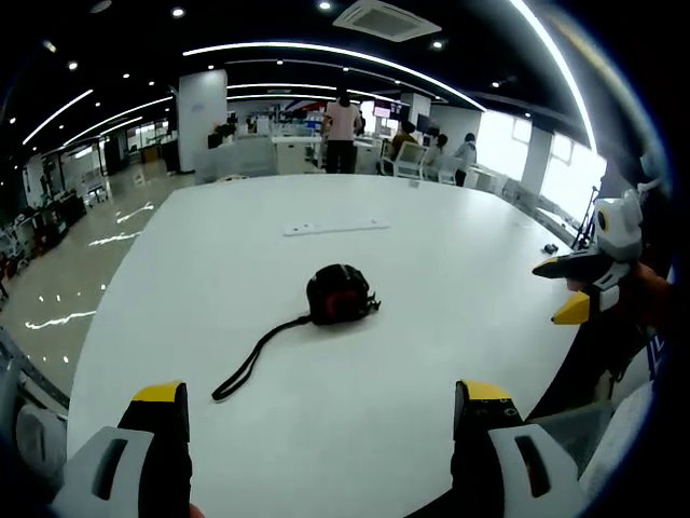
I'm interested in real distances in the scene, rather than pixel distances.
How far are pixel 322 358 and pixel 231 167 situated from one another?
3.552ft

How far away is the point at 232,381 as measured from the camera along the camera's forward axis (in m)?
0.246

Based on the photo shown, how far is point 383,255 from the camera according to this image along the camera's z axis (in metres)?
0.514

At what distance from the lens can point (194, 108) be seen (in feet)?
11.252

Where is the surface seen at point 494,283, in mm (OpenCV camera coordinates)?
(416, 24, 471)

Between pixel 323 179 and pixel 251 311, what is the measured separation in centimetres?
82.6

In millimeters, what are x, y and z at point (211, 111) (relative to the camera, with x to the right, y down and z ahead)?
(-2679, -3669, 3681)

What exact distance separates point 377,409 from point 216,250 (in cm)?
45.0

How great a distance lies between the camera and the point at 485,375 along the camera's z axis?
27.1cm

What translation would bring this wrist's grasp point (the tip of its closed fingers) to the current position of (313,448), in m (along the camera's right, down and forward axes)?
(-0.022, 0.131, 0.080)

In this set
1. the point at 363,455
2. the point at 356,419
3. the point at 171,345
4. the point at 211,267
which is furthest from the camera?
the point at 211,267

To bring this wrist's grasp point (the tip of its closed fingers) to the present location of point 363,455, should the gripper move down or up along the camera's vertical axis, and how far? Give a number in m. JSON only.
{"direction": "down", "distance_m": 0.141}

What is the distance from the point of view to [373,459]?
0.187m

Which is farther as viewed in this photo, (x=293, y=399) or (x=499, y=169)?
(x=499, y=169)

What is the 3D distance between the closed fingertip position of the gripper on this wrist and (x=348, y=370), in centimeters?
18.1

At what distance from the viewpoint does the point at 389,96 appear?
5.541 m

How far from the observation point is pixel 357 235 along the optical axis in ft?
1.896

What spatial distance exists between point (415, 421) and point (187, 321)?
36.4cm

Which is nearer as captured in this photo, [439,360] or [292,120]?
[439,360]

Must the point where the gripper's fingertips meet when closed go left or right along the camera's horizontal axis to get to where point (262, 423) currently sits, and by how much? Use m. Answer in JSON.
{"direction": "left", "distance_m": 0.081}

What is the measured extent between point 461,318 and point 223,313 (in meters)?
0.418

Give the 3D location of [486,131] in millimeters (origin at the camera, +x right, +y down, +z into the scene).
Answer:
(4352, -3968, 4284)

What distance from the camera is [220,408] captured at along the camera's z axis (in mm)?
218

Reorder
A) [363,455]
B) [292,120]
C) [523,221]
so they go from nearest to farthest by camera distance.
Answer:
[363,455] < [523,221] < [292,120]

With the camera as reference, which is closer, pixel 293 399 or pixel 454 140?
pixel 293 399

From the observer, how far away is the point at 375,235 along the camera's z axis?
1.938ft

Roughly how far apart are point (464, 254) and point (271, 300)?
1.736ft
